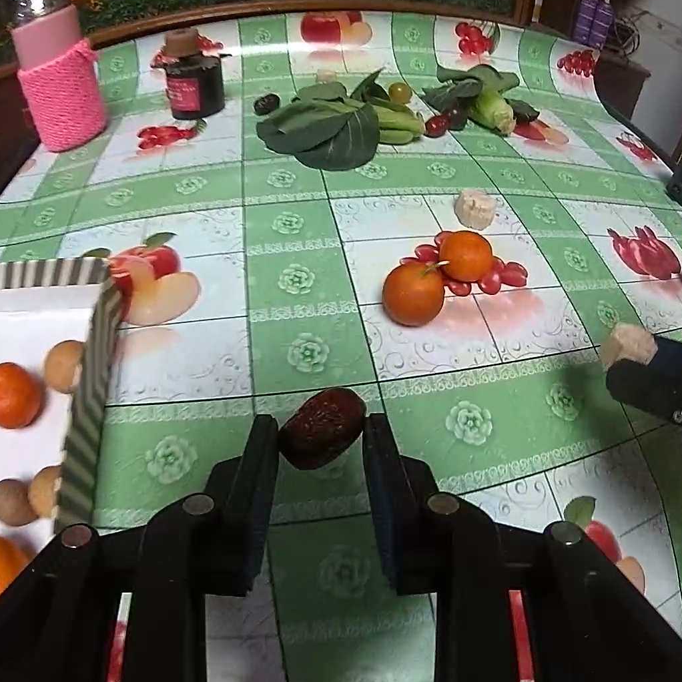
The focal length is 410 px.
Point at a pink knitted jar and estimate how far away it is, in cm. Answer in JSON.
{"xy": [59, 83], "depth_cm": 28.0}
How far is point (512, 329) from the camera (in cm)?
21.2
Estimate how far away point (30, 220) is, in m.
0.27
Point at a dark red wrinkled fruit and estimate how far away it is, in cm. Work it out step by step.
Location: (320, 428)
Endpoints: (287, 462), (358, 395)
Apparent size = sqrt((358 - 287)^2 + (462 - 395)^2) = 98 px
True size: about 2.9 cm
Depth = focal length * true size / apparent size = 410 * 2.9 / 98 = 12.1 cm
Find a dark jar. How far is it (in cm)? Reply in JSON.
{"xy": [194, 81], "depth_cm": 33.0}
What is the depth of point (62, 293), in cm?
19.8
